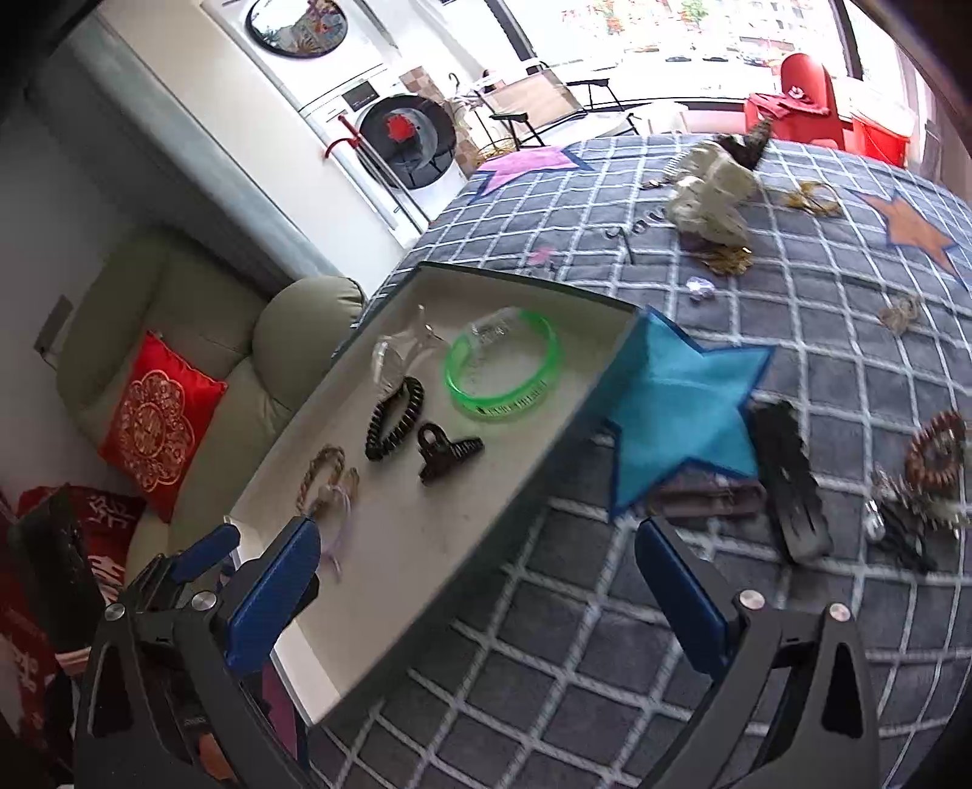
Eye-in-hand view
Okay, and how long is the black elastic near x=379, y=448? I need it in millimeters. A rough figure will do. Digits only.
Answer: 62
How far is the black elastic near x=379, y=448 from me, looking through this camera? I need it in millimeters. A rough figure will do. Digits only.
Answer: 241
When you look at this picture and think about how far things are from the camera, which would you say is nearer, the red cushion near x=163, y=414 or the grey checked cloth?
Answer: grey checked cloth
